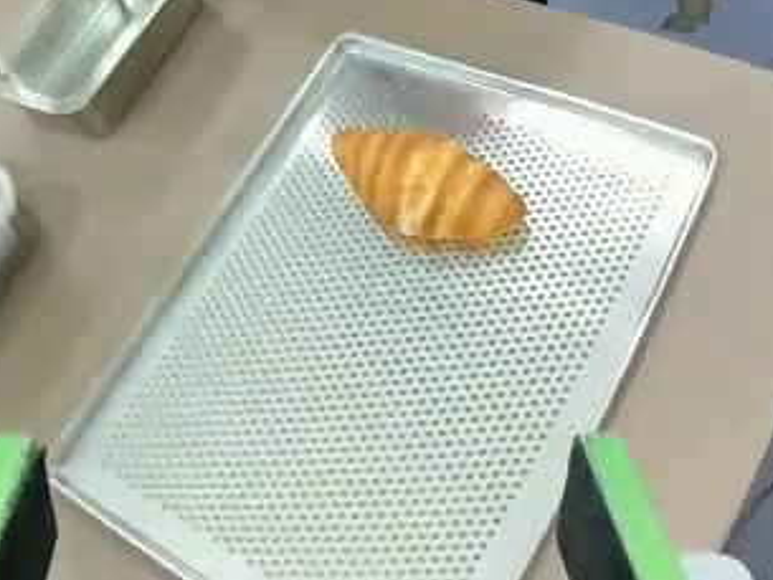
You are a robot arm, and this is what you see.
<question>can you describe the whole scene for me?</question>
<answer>a perforated silver tray lies on a brownish tabletop with a single golden croissant near its far end. part of a metal pan shows at the upper left, with another container cut off at the left edge. two black and green gripper fingers poke in from the bottom corners.</answer>
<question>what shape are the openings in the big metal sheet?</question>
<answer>small and round</answer>
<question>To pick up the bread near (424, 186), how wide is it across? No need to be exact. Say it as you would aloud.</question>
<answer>Seven centimetres.</answer>
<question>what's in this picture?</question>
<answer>a croissant sitting on a perforated metal tray on a table, with a gripper's green and black fingers at the bottom.</answer>
